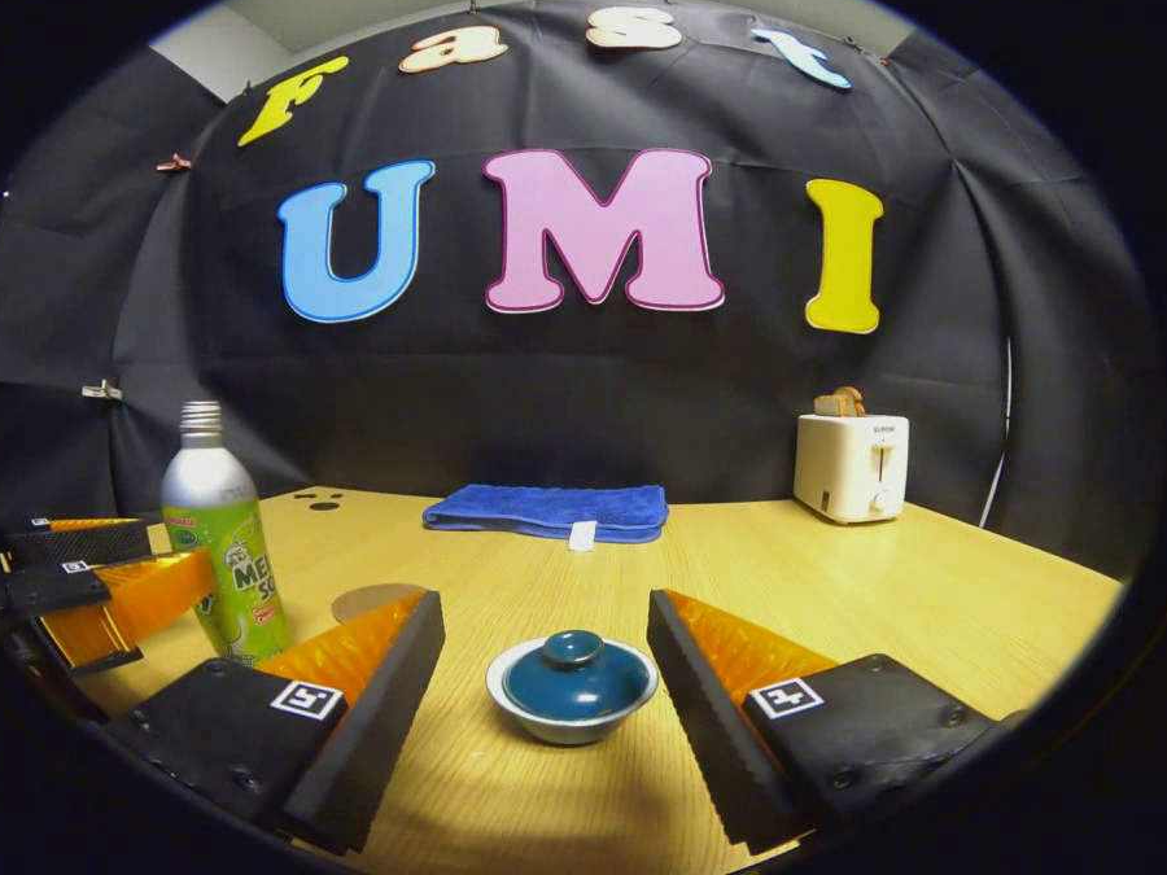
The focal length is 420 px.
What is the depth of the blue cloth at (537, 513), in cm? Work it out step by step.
Physical size ≈ 36.0 cm
Opposite edges: (424, 513), (667, 513)
Apparent size = 667 - 424 = 243 px
Distance from the camera = focal length × physical size / apparent size = 420 × 36.0 / 243 = 62.2 cm
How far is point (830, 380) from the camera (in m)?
0.611
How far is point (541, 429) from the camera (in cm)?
70.2
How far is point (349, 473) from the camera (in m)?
0.775
